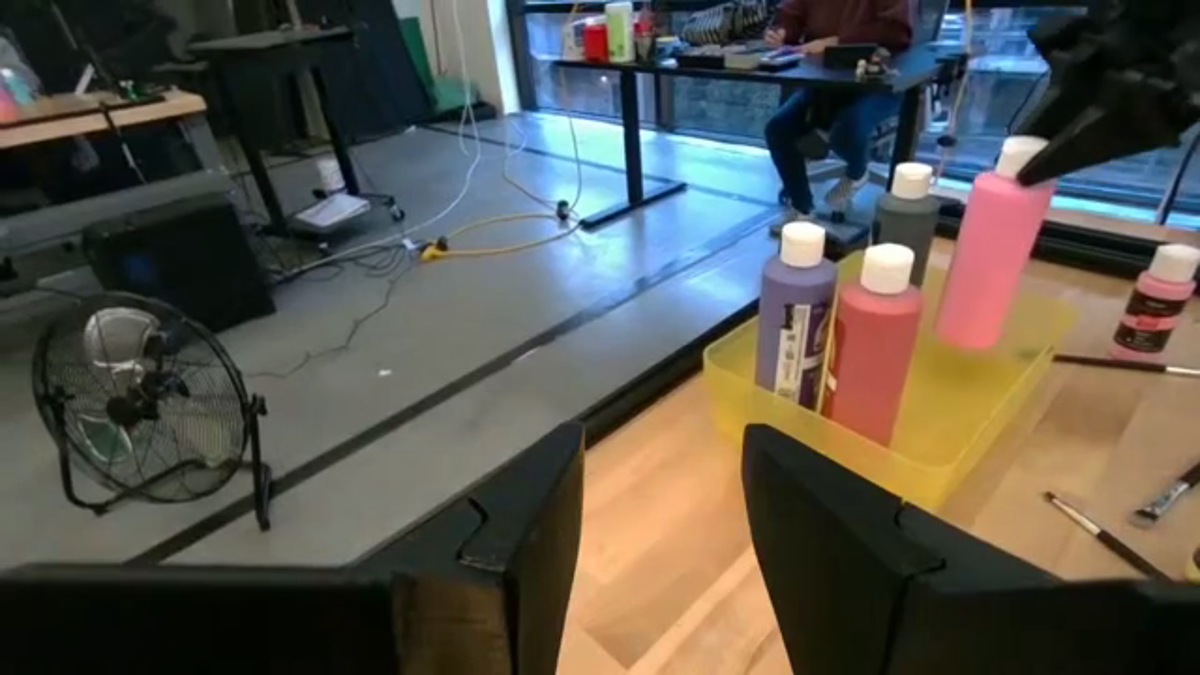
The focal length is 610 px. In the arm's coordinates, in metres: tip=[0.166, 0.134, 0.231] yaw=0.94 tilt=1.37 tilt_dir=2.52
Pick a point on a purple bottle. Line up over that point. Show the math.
Purple bottle: at (797, 274)
Where the gripper would land: below the picture
Offset right in the picture ≈ 0.111 m
Offset up in the picture ≈ 0.280 m
Picture right, in the arm's axes = (cos(yaw), sin(yaw)) = (cos(0.94), sin(0.94)) = (0.590, 0.808)
Picture up, in the arm's axes = (-sin(yaw), cos(yaw)) = (-0.808, 0.590)
Move = offset right * picture right + offset up * picture up = 0.111 * (0.590, 0.808) + 0.280 * (-0.808, 0.590) = (-0.161, 0.255) m
Target = tip + move = (0.166, 0.134) + (-0.161, 0.255) = (0.005, 0.389) m
Distance to move = sqrt((-0.161)^2 + 0.255^2) = 0.302 m
Lined up before moving (within 0.02 m)? 0.302 >= 0.02, so no
